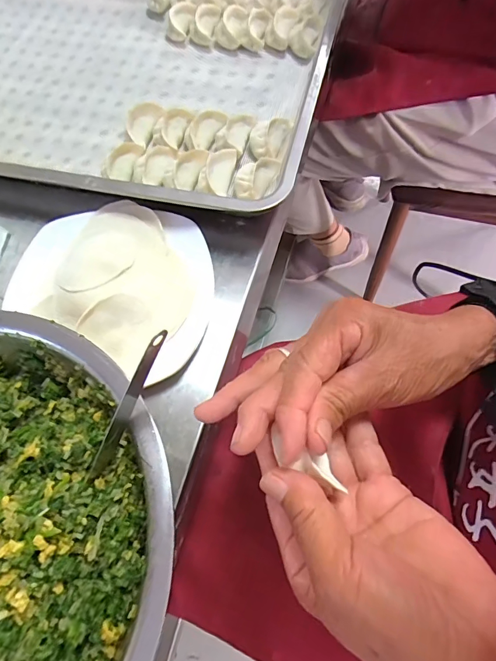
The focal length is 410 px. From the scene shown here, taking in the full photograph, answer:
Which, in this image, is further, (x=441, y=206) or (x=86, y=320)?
(x=441, y=206)

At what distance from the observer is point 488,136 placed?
49.8cm

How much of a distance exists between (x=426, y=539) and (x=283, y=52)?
49.0 cm

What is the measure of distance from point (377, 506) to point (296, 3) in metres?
0.501

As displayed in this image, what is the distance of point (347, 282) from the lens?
103.1cm

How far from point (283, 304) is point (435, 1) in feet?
2.165

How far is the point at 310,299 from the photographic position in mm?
1035

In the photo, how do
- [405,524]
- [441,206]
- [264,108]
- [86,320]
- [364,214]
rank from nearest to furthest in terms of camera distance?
1. [405,524]
2. [86,320]
3. [264,108]
4. [441,206]
5. [364,214]

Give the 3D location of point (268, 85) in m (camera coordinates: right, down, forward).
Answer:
(0.023, -0.271, 0.449)

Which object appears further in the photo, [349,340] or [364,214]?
[364,214]

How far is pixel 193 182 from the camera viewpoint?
39.2 centimetres

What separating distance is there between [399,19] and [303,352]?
0.548 meters

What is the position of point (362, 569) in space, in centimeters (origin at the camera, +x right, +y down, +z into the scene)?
(4.8, 10.1, 17.2)

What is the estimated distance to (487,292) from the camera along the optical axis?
25.1 cm

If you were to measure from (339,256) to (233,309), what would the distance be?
26.10 inches

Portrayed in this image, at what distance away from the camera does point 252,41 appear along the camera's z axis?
1.501 ft

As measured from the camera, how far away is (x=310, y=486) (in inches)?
7.93

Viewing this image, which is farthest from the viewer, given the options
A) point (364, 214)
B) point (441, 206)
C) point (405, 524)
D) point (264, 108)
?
point (364, 214)

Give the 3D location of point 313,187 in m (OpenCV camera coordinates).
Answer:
(0.114, -0.250, 0.713)

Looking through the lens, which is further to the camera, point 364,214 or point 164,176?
point 364,214

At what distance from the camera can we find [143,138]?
41.5 centimetres

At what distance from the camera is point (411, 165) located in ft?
1.850

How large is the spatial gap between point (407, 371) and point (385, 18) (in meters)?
0.574
